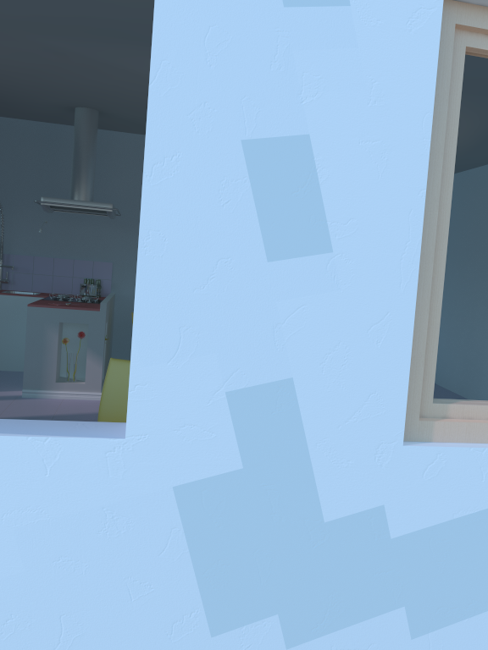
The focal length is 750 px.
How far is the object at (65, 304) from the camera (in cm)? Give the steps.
Endpoints: (47, 304), (83, 305)
Physical size ≈ 29.7 cm
Size in pixels = sqrt((83 - 47)^2 + (305 - 304)^2) = 36 px
Depth = focal length * physical size / size in pixels = 750 * 29.7 / 36 = 618.8 cm
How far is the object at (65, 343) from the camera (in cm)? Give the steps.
Endpoints: (66, 337), (67, 379)
Physical size ≈ 34.2 cm
Size in pixels = sqrt((67 - 66)^2 + (379 - 337)^2) = 42 px
Depth = focal length * physical size / size in pixels = 750 * 34.2 / 42 = 610.7 cm
